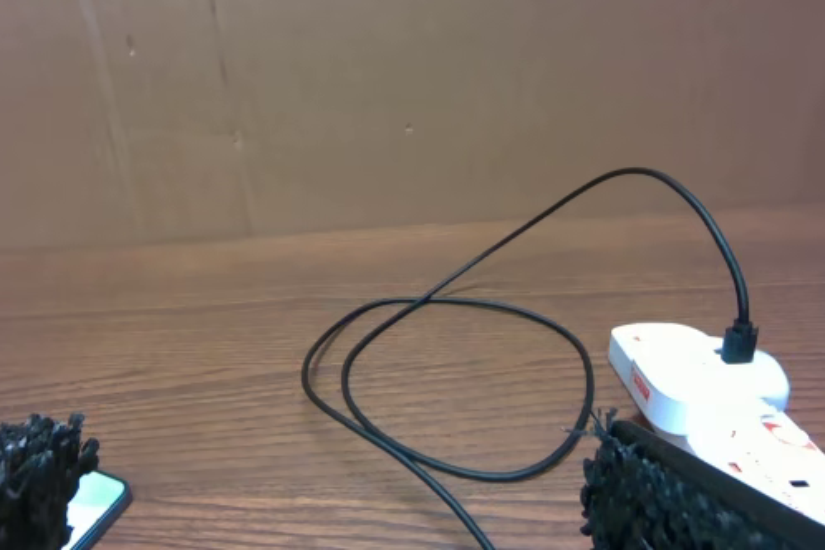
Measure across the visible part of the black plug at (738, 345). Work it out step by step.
Actual size ≈ 2.2 cm
Edges: (735, 363), (743, 322)
Size in the image = √((743 − 735)² + (363 − 322)²) = 42 px
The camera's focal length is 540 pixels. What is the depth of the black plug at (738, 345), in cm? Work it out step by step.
Distance = focal length × actual size / size in the image = 540 × 2.2 / 42 = 28.3 cm
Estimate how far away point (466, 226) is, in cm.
59.7
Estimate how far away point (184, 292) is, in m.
0.534
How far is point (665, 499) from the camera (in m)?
0.076
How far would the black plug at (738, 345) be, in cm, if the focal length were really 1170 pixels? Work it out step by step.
Distance = focal length × actual size / size in the image = 1170 × 2.2 / 42 = 61.3 cm
